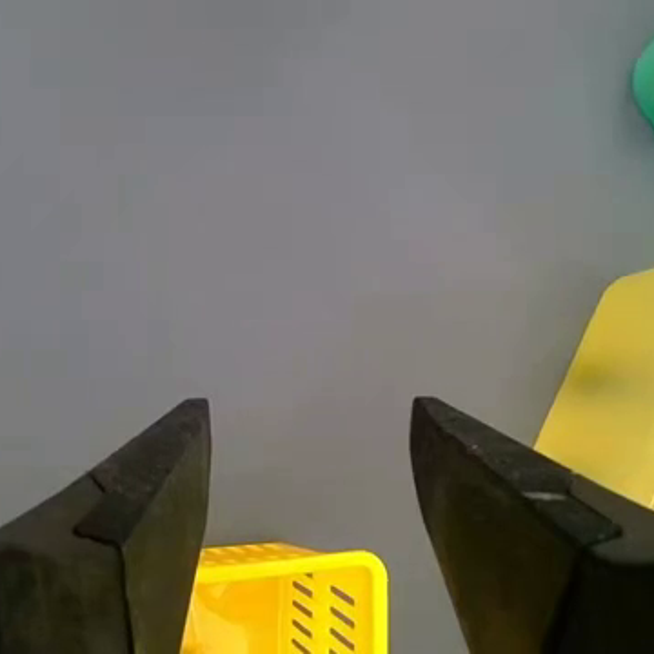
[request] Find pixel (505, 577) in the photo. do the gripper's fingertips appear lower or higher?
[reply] Higher.
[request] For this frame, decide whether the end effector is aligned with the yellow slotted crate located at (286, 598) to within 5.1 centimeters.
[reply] No.
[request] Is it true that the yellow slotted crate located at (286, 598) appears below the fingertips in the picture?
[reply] Yes.
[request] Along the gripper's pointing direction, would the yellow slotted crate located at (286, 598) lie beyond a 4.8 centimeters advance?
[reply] Yes.
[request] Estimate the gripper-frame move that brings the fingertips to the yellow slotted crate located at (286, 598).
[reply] 0.1 centimeters to the left, 11.9 centimeters down and 7.6 centimeters forward.
